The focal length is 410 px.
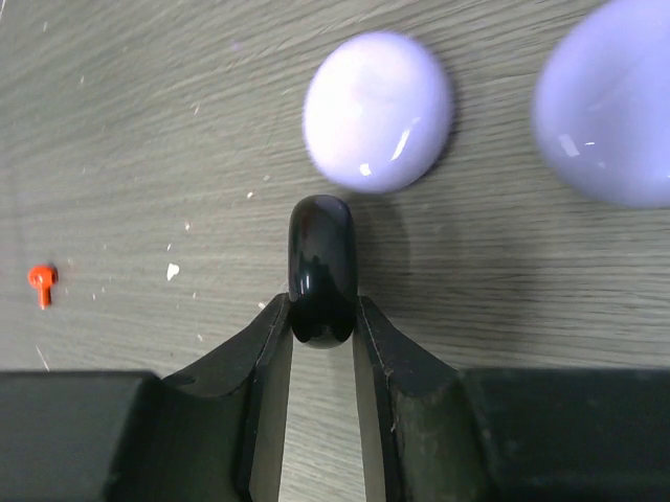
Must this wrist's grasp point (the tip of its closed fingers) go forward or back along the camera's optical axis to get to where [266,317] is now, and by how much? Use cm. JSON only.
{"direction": "back", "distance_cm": 3.1}

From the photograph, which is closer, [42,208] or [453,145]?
[453,145]

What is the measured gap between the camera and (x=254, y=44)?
16.8 centimetres

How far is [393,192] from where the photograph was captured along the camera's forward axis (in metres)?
0.143

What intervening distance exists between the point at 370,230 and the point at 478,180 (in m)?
0.041

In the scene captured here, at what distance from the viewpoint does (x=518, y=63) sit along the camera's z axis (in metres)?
0.118

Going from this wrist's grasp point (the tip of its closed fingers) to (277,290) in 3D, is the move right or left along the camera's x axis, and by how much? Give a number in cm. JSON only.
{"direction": "left", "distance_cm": 2.0}

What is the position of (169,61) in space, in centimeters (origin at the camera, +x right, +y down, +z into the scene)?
(-7.8, -9.4, 19.7)

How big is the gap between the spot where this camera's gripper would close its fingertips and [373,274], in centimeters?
2.1

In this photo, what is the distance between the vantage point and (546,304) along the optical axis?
12.1 centimetres

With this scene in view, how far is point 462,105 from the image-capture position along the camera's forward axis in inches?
5.02

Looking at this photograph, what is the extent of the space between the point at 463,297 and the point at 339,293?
4.5 centimetres

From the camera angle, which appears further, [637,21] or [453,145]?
[453,145]

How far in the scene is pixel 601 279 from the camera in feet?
0.370

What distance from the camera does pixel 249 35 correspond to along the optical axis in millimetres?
169

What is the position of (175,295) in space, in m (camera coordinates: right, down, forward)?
(-0.080, 0.021, 0.213)

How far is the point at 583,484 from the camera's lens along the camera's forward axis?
0.028 m

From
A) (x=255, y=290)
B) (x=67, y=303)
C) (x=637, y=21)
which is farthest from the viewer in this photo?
(x=67, y=303)

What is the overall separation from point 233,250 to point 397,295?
0.081 meters

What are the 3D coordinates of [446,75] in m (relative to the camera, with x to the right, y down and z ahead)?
(0.037, -0.057, 0.129)

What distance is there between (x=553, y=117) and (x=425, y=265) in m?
0.059

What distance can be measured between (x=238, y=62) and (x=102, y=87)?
0.106m

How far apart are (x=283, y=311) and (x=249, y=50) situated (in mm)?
113

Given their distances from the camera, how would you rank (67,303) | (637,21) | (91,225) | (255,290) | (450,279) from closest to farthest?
1. (637,21)
2. (450,279)
3. (255,290)
4. (91,225)
5. (67,303)

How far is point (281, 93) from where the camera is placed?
16.4 cm

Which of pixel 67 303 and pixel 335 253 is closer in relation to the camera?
pixel 335 253

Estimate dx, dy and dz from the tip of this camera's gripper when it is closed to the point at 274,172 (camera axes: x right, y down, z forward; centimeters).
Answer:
(-2.0, -5.2, 2.0)
